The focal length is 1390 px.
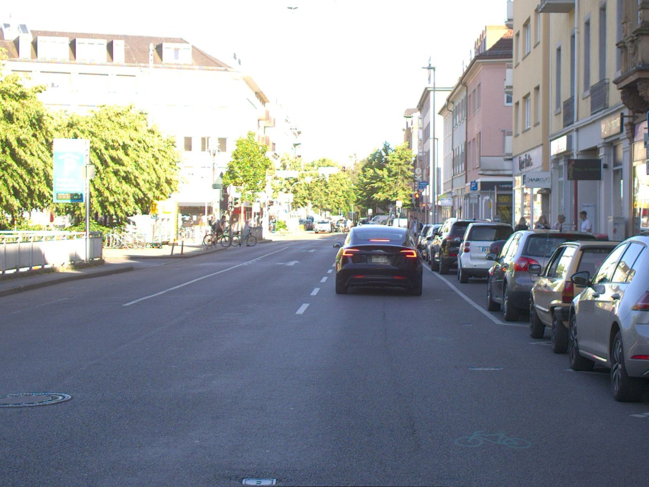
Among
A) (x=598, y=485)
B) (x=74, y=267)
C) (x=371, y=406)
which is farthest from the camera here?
(x=74, y=267)

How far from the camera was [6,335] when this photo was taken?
17867 millimetres

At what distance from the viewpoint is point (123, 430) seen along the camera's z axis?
9.71m

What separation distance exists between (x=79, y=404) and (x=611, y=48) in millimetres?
31657

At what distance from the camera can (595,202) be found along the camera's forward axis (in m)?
43.9

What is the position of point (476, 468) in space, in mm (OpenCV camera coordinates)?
(926, 1371, 8506)

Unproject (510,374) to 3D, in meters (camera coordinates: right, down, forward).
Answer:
(1.84, 1.29, 13.76)

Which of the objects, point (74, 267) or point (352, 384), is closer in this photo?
point (352, 384)

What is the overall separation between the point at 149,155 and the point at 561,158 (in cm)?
2363

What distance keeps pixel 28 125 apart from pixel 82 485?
4904 centimetres

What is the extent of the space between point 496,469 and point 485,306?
1641 cm

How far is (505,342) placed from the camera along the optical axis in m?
17.4

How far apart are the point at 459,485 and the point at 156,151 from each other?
6213 centimetres

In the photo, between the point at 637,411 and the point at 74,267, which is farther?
the point at 74,267

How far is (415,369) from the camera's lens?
14041mm

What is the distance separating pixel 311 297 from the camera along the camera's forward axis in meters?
26.1

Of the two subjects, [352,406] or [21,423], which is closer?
[21,423]

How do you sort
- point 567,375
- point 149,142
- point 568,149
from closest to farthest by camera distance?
point 567,375
point 568,149
point 149,142

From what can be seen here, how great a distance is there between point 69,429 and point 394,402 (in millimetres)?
2790

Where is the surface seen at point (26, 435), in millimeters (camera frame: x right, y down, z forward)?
(-2038, 1304, 9524)

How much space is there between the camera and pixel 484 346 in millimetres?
16877

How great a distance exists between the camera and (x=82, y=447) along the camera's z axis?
904 cm

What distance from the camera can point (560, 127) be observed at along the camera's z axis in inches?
2098
